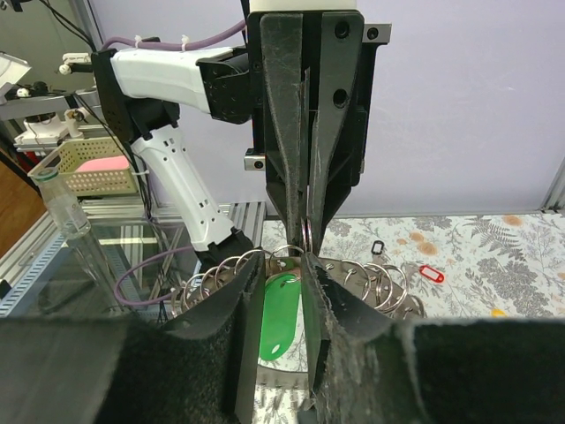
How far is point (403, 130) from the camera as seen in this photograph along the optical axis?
0.765m

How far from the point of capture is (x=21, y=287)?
0.696m

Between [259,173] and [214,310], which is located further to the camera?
[259,173]

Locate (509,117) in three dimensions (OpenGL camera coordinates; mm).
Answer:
(484, 213, -737)

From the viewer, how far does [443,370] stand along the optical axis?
0.031m

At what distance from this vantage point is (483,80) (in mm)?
694

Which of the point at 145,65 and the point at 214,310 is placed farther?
the point at 145,65

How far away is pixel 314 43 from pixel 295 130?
1.82 inches

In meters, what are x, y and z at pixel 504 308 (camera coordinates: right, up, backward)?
(0.387, -0.164, -0.605)

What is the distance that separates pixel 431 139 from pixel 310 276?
0.761m

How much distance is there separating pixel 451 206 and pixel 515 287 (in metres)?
0.293

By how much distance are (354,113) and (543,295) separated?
0.637 m

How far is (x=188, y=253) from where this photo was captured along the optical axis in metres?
0.763

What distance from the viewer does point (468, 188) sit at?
2.797ft

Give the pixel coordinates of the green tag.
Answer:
(278, 322)

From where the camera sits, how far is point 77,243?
822mm

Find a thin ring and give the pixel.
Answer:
[306, 233]

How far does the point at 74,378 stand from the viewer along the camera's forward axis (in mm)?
31
